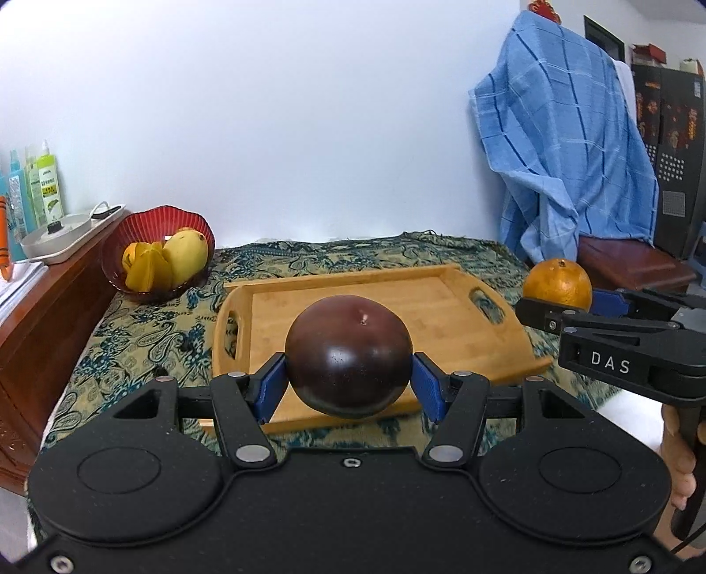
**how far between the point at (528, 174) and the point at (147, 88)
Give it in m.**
0.890 m

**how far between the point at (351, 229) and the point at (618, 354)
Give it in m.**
0.729 m

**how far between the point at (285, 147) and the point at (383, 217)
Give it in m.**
0.297 m

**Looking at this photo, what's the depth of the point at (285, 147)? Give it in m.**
0.684 m

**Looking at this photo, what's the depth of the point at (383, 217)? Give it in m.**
0.814 m

